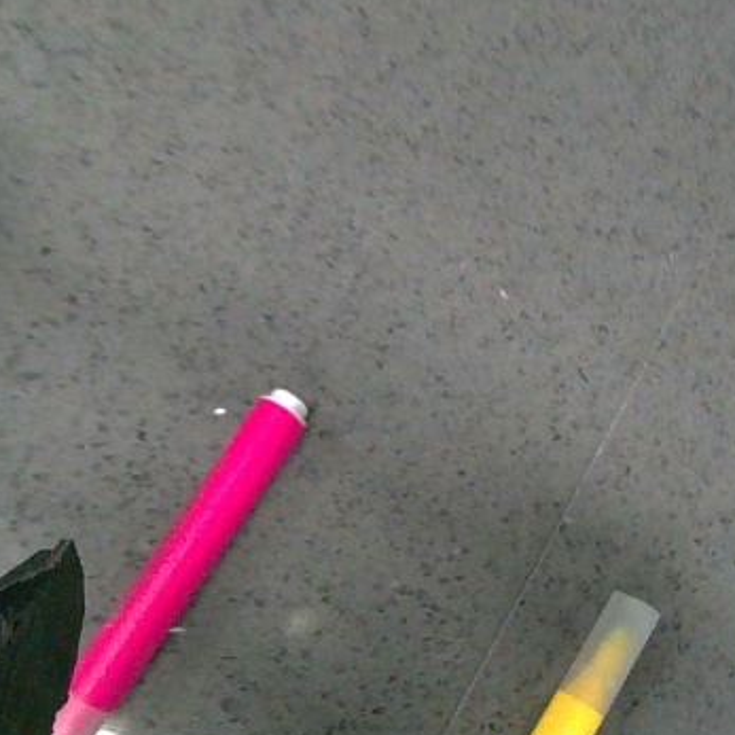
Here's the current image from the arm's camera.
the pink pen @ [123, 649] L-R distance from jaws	6.7 cm left
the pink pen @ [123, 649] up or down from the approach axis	down
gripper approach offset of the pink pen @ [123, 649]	7.7 cm
